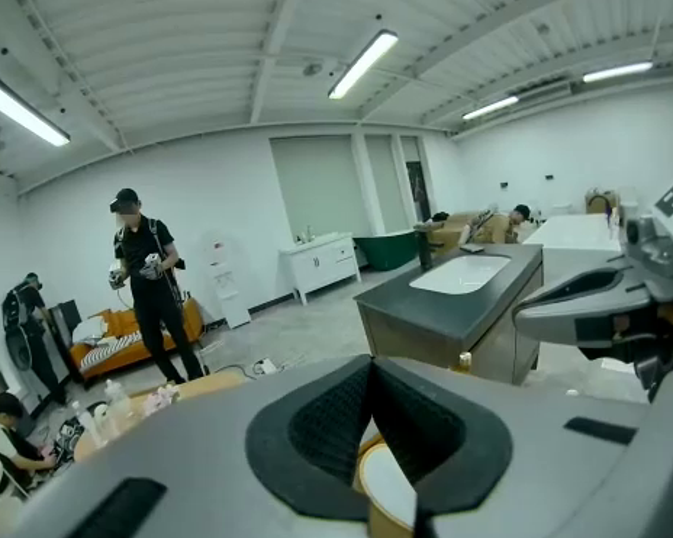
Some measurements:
3D dist the point at (517, 189) to the point at (422, 197): 2.29 metres
distance camera to the point at (533, 99): 2.45 metres
estimated depth of the point at (490, 97): 2.59 metres
